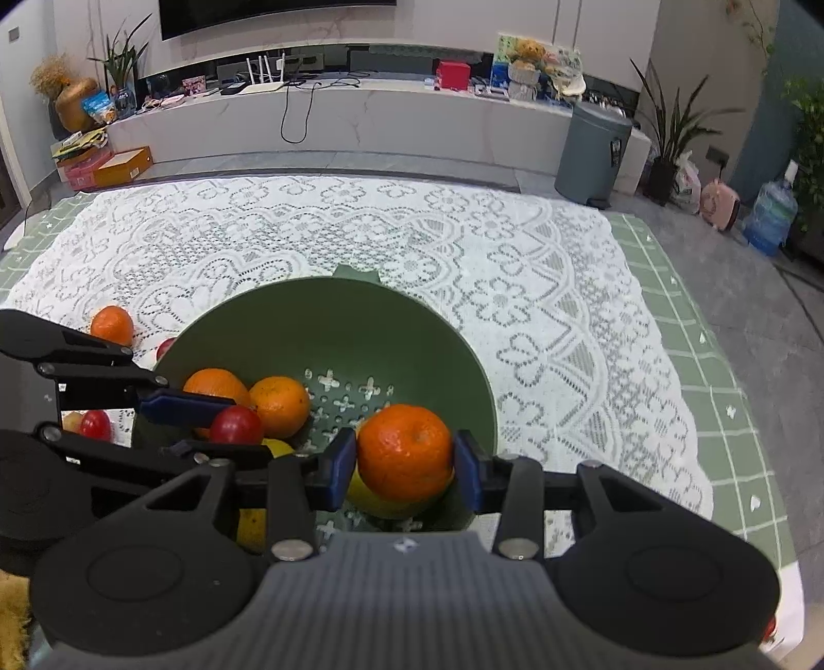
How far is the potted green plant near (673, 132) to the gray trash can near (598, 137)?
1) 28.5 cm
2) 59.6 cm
2) 59.6 cm
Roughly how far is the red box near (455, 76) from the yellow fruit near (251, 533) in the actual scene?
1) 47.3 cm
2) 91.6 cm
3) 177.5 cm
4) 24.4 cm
3) 177.5 cm
